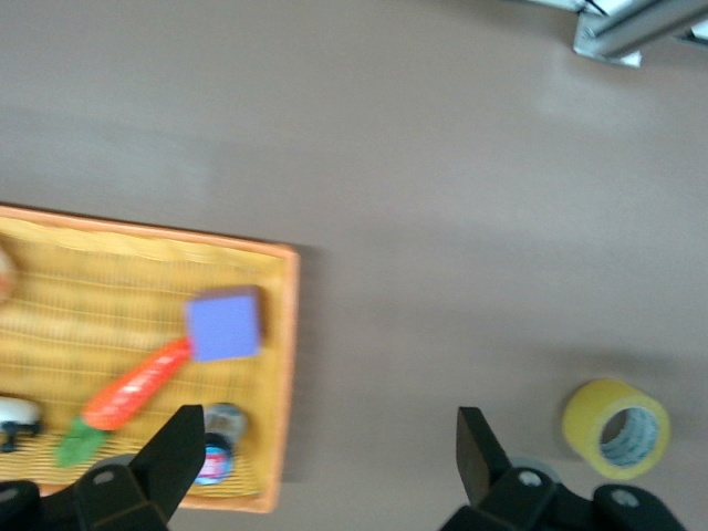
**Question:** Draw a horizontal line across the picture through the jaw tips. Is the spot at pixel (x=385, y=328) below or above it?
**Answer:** Above.

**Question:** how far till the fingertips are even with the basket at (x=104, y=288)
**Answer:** Roughly 29.3 centimeters.

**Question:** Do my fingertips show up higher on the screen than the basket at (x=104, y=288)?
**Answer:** No.

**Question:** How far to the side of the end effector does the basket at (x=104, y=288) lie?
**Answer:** Left by 26.1 centimeters.

